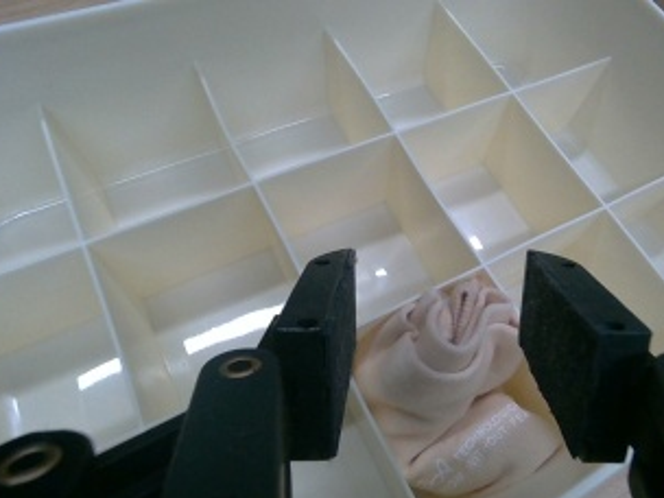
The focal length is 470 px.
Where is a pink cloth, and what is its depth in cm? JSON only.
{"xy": [442, 354], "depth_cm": 13.3}
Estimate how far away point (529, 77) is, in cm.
26.1
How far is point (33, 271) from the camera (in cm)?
14.8
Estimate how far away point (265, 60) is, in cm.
20.0
